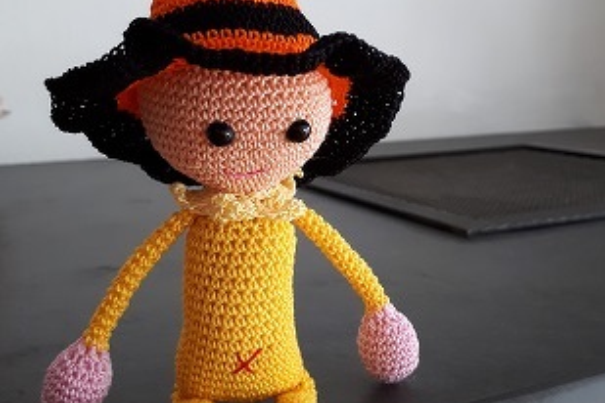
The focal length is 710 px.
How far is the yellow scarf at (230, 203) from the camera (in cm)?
26.9
